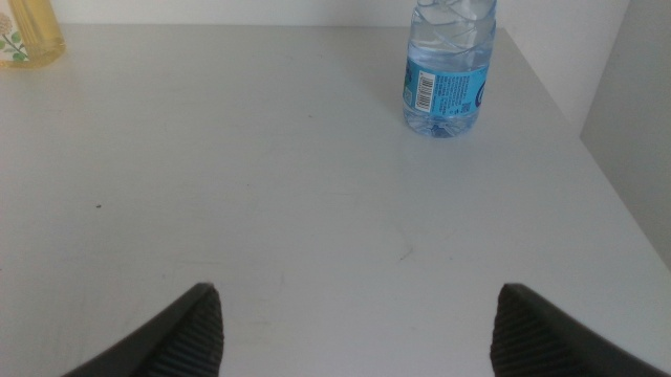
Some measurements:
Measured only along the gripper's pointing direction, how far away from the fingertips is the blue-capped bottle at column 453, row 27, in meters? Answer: 0.260
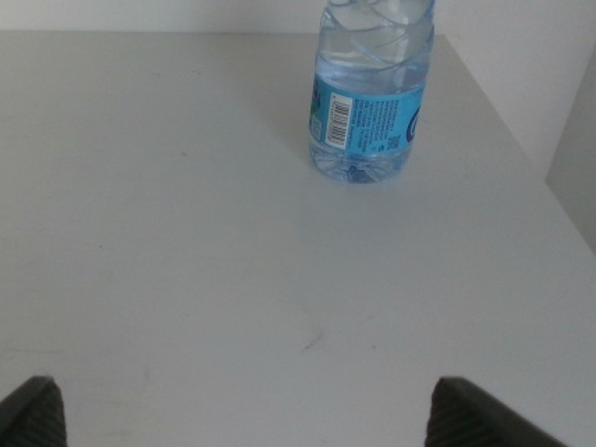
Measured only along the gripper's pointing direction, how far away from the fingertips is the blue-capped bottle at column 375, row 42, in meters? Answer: 0.259
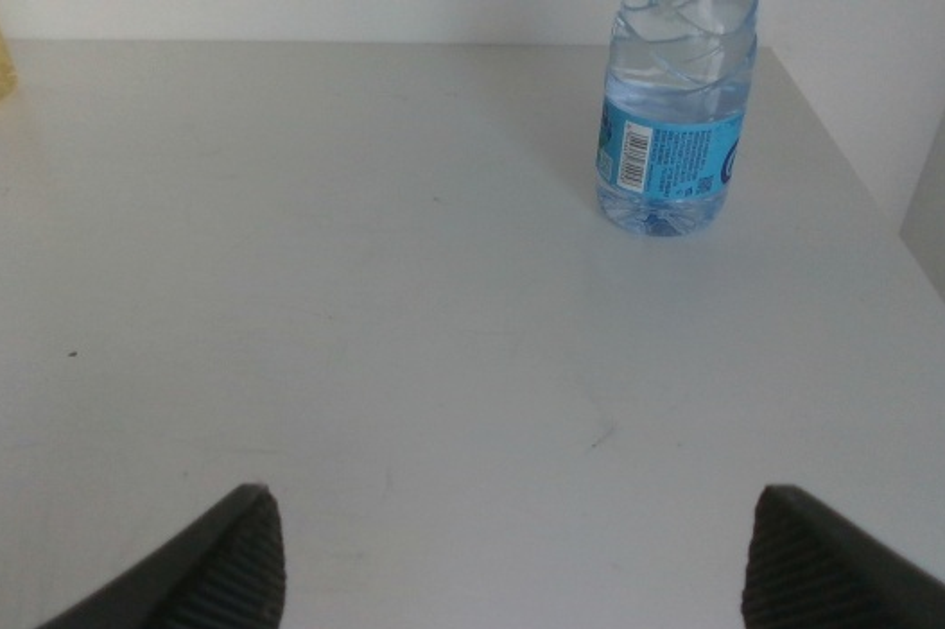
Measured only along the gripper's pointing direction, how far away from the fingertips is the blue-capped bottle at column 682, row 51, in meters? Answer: 0.260
